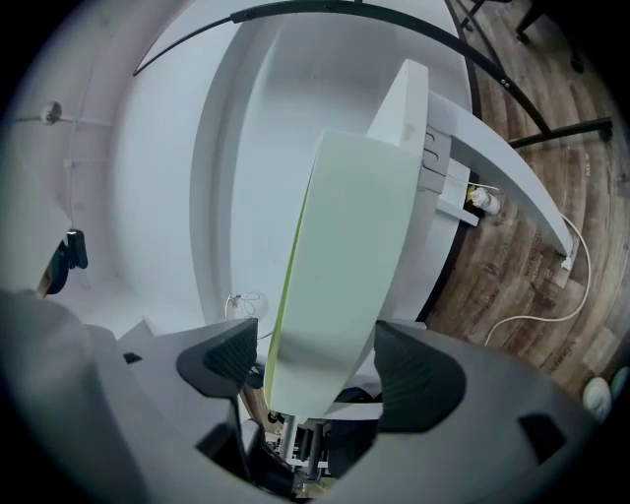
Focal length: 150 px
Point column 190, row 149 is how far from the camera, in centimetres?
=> 39.5 centimetres
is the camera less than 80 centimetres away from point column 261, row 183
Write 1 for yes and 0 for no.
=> 1
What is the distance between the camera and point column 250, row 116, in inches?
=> 17.1 inches
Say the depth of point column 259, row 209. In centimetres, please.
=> 52.8 centimetres
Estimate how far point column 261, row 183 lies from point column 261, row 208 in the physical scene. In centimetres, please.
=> 9.1 centimetres
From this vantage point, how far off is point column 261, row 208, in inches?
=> 20.7 inches
